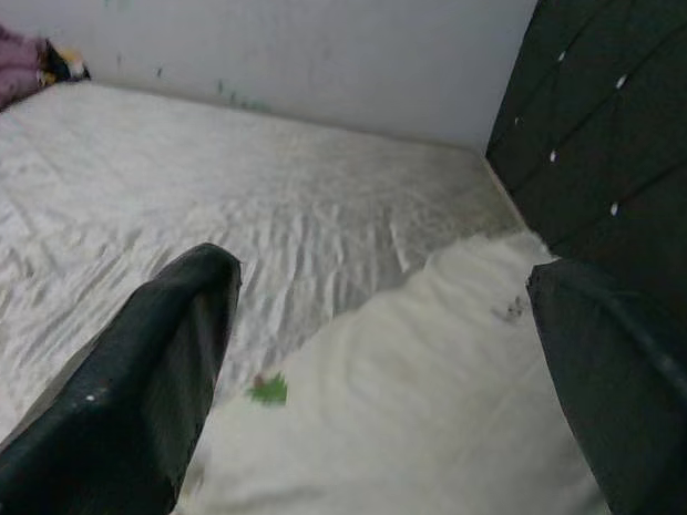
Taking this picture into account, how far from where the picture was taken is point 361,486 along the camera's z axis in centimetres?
34.2

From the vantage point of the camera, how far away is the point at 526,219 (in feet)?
3.436

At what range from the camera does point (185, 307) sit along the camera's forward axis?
7.1 centimetres

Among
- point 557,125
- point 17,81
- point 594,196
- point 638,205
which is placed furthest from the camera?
point 17,81

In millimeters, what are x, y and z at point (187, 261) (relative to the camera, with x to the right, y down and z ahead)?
(-29, 1, 84)

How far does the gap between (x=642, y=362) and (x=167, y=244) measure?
0.793 m

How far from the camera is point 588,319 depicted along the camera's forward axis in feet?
0.259

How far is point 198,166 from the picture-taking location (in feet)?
3.392

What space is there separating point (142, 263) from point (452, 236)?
1.994ft

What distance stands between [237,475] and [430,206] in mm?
804

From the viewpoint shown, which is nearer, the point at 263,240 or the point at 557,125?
the point at 263,240

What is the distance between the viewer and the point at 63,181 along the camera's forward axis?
35.15 inches

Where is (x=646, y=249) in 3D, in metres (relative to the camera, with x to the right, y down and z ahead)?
(0.448, -0.012, 0.659)

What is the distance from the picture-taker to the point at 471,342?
17.90 inches

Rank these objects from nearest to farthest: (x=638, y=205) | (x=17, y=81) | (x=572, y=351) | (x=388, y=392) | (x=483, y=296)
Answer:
(x=572, y=351), (x=388, y=392), (x=483, y=296), (x=638, y=205), (x=17, y=81)

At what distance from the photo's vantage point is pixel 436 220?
39.61 inches

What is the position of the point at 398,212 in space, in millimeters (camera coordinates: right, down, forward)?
(124, -102, 1012)

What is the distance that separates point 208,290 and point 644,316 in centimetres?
7.2

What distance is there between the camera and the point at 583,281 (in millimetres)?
84

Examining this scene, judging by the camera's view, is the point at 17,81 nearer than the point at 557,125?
No

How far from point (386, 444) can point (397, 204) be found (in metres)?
0.737

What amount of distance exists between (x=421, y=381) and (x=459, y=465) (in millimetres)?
80

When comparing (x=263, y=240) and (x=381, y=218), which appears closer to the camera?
(x=263, y=240)
